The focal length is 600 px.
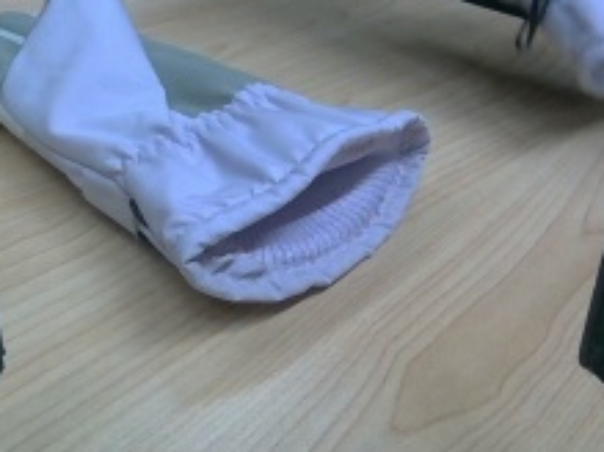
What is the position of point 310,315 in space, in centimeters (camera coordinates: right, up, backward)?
(0.2, -2.7, -18.5)

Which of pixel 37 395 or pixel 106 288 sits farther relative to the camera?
pixel 106 288

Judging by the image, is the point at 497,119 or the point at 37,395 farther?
the point at 497,119

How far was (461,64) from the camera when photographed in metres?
0.372

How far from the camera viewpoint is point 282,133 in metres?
0.192

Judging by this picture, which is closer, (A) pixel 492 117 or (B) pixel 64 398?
(B) pixel 64 398

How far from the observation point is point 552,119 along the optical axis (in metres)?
0.322

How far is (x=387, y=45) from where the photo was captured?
387 mm

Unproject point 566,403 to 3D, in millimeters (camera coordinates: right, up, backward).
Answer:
(71, -49, -171)

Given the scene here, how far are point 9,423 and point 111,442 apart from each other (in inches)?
1.02

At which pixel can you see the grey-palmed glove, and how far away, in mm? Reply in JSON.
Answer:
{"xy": [175, 144], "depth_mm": 192}

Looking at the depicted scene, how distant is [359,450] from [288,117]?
107mm

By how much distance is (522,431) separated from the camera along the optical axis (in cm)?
16.2

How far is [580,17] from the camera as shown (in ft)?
0.884

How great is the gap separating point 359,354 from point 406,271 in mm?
44

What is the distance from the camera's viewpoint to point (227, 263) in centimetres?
16.7

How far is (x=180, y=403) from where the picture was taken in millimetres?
152

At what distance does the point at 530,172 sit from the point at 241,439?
0.189 metres
